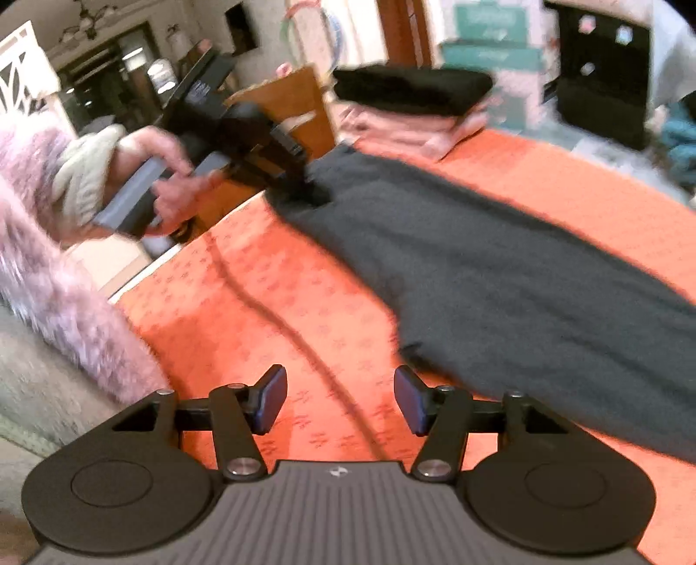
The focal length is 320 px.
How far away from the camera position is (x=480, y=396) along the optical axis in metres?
0.18

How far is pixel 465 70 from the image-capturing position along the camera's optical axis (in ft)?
1.19

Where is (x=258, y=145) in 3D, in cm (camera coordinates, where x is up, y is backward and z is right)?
(13.0, -25.4, -7.3)

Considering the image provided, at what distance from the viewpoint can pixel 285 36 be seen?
245.9 centimetres

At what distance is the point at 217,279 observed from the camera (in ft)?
1.03

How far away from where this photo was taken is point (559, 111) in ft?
1.36

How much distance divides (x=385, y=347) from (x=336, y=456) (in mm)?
83

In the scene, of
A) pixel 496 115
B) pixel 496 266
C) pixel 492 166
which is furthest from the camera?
pixel 496 115

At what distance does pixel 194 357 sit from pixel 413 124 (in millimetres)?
378

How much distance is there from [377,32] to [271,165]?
2.78 metres

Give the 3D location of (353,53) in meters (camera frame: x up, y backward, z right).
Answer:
(2.076, -2.216, 0.094)

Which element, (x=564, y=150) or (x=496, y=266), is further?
(x=564, y=150)

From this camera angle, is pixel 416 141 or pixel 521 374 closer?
pixel 521 374

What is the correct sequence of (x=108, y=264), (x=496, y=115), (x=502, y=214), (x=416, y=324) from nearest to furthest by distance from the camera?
(x=416, y=324)
(x=502, y=214)
(x=496, y=115)
(x=108, y=264)

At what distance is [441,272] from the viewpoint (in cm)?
24.4

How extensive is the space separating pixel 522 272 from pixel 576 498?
224mm

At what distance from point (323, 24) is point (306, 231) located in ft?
9.65

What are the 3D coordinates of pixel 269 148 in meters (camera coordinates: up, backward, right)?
(0.128, -0.257, -0.064)

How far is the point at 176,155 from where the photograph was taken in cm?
21.4

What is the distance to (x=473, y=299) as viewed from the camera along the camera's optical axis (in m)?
0.22

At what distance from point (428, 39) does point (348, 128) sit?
3.36 meters

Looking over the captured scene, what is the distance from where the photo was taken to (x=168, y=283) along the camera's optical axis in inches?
13.13

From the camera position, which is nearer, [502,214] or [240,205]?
[502,214]
